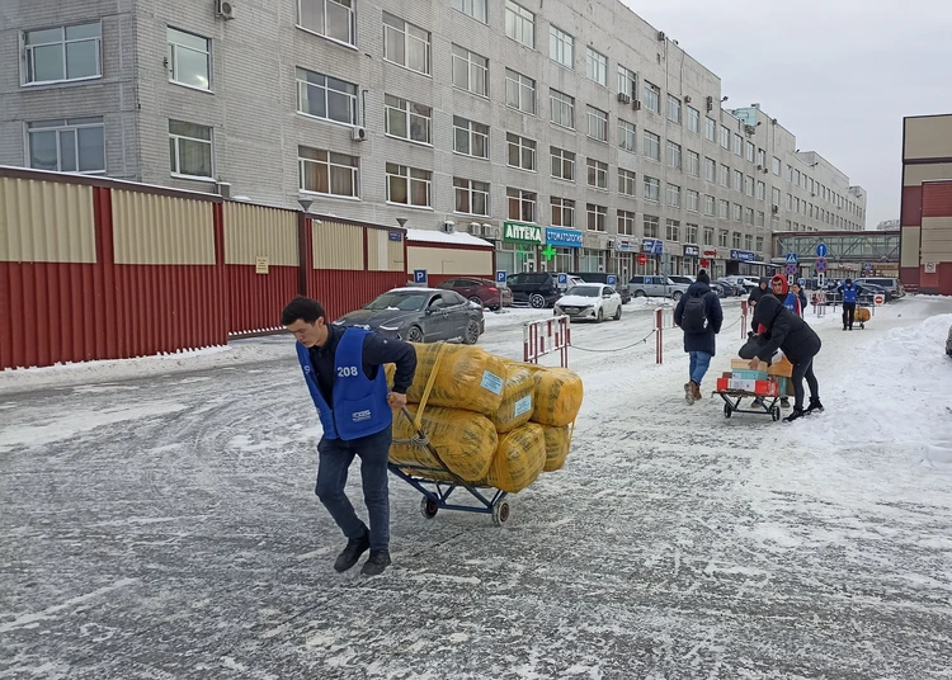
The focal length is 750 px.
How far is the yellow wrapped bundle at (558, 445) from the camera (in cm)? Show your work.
Edges: (555, 426), (555, 471)
Actual size ~ 34.5 cm
Size in the image = 471 - 426 = 45 px
Distance = focal length * actual size / size in the image = 750 * 34.5 / 45 = 575.0 cm
